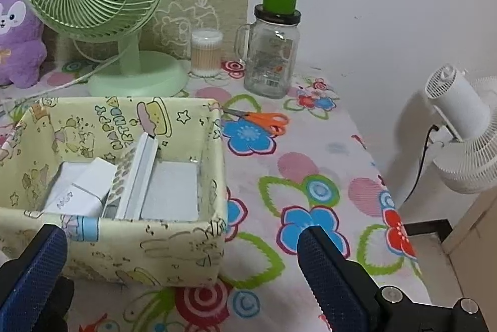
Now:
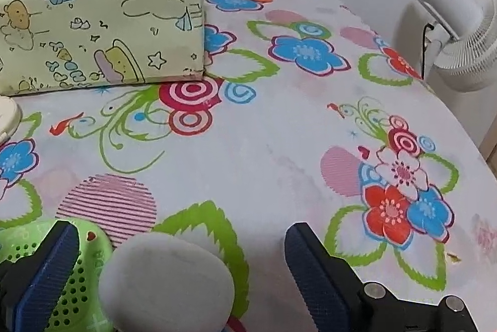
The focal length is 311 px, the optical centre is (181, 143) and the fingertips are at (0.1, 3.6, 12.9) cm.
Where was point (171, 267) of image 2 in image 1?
out of view
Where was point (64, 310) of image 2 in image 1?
out of view
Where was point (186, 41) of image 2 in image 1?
[204, 272]
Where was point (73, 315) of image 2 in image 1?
out of view
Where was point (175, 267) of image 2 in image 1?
out of view
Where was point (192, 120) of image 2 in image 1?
out of view
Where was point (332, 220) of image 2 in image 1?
out of view
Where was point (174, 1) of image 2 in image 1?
[198, 252]
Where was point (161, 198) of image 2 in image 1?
out of view
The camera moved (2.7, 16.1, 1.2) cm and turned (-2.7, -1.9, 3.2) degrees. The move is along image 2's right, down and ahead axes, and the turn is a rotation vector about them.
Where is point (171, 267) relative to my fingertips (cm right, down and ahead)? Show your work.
Match in image 1: out of view, so can't triangulate
Depth by eye ≈ 11.2 cm
Right of the camera ≈ -0.4 cm
Down from the camera ≈ 4.7 cm
Offset = (right, down, depth) − fingertips = (-0.4, 4.7, 11.2) − (0.1, 3.6, 12.9) = (-0.5, 1.1, -1.7) cm
Is that point where the fingertips would close? yes
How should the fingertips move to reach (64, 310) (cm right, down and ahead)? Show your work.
Match in image 1: out of view, so can't triangulate
Depth by eye ≈ 11.3 cm
Right of the camera ≈ -5.0 cm
Down from the camera ≈ 7.1 cm
Offset = (right, down, depth) − fingertips = (-5.0, 7.1, 11.3) − (0.1, 3.6, 12.9) = (-5.1, 3.5, -1.6) cm
Is that point where the fingertips would close? no
